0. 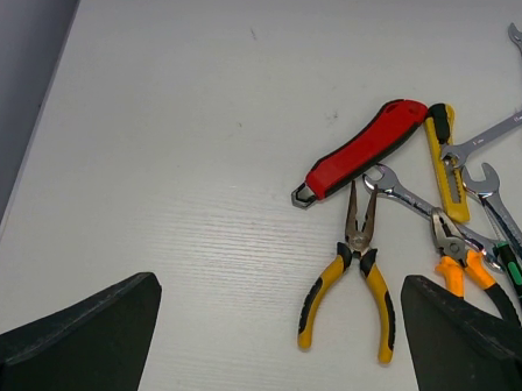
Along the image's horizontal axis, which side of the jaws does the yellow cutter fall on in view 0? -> right
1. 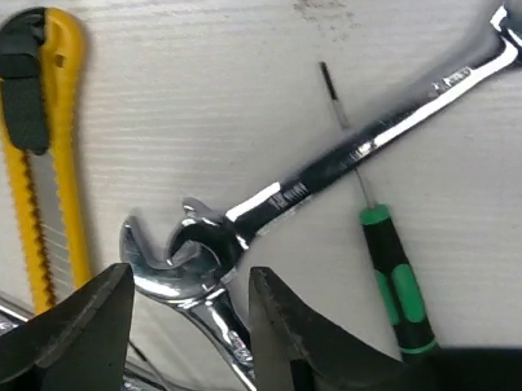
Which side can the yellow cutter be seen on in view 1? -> left
